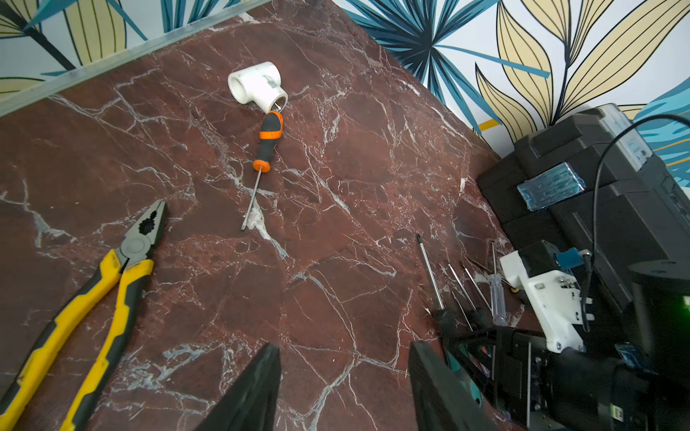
1. how much sideways and how much vertical for the gripper to target the orange screwdriver
Round it.
9 cm left, 4 cm up
2. How far from the tips of my gripper is the white T-shaped fitting? Round it.
about 31 cm
3. Quick check: fingertips to the orange screwdriver, along the approach axis, how far? Round it.
about 25 cm
